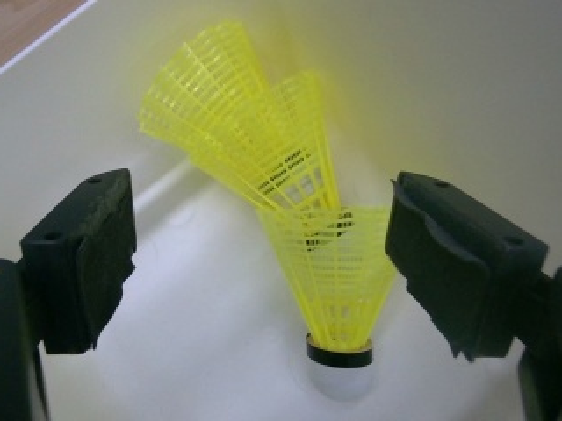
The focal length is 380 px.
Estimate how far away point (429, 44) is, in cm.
20.1
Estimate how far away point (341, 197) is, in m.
0.187
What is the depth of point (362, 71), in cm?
20.2
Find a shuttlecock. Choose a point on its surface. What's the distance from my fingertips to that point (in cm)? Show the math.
Where the fingertips would meet: at (269, 217), depth: about 11.2 cm
Shuttlecock: at (244, 125), depth: about 15.6 cm
Forward = object depth - fingertip depth = 15.6 - 11.2 = 4.4 cm
Right of the fingertips: about -0.6 cm
Down from the fingertips: about -3.7 cm
Total distance = sqrt(forward^2 + right^2 + down^2) = sqrt(4.4^2 + (-0.6)^2 + (-3.7)^2) = 5.8 cm
